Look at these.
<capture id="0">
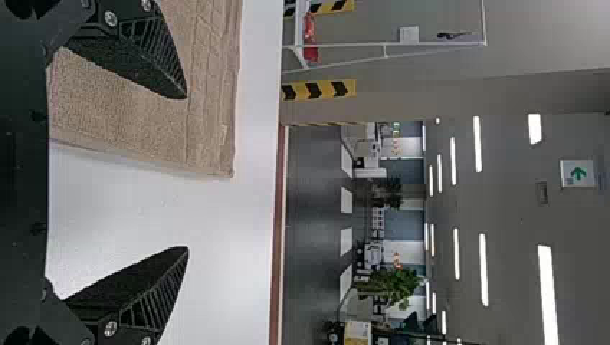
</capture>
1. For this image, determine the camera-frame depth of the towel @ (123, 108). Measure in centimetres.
Close to 27 centimeters.
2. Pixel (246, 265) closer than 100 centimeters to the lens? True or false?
true
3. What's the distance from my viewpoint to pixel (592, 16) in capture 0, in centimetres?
About 185 centimeters.
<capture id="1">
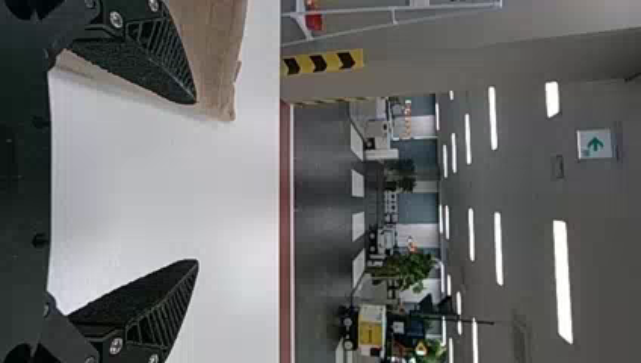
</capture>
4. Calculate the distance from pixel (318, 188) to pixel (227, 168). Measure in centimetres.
Just about 379 centimeters.
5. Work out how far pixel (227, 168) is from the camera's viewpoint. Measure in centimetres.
About 45 centimeters.
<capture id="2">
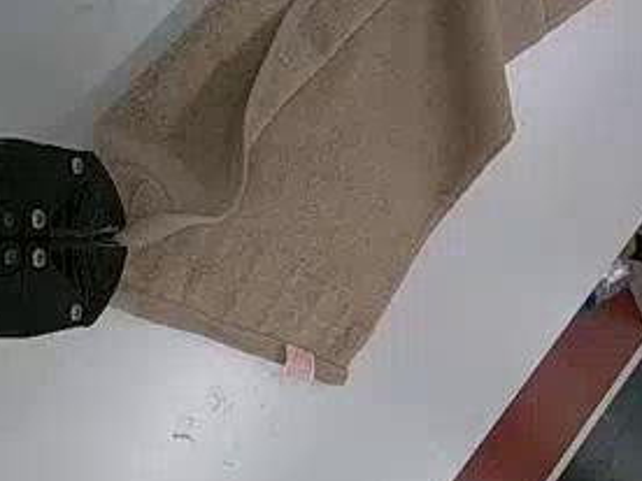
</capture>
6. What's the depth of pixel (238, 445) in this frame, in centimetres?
Approximately 37 centimeters.
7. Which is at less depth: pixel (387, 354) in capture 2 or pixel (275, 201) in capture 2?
Pixel (275, 201) in capture 2 is nearer the lens.
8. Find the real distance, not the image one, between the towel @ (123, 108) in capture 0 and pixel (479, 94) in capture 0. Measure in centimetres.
243 centimeters or so.
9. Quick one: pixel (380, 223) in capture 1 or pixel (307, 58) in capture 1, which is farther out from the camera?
Pixel (380, 223) in capture 1 lies farther out.
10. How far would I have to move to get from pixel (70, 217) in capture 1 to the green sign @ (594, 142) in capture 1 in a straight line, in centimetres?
I'd say 334 centimeters.
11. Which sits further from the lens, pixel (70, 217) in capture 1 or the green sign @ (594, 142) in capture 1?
The farther one is the green sign @ (594, 142) in capture 1.
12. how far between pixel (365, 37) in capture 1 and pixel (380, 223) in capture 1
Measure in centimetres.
It's about 817 centimeters.
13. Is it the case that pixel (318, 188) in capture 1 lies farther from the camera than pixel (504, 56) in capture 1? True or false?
true
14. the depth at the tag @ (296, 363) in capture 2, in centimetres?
The tag @ (296, 363) in capture 2 sits about 37 centimeters away.
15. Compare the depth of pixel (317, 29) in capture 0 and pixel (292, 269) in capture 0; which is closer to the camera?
It looks like pixel (317, 29) in capture 0 is nearer.
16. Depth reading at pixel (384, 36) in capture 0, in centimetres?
Maybe 218 centimeters.
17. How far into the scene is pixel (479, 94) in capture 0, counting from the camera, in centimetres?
I'd estimate 221 centimeters.
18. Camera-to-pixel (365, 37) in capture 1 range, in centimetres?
Close to 213 centimeters.
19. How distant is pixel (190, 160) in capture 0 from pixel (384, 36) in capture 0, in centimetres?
Around 214 centimeters.
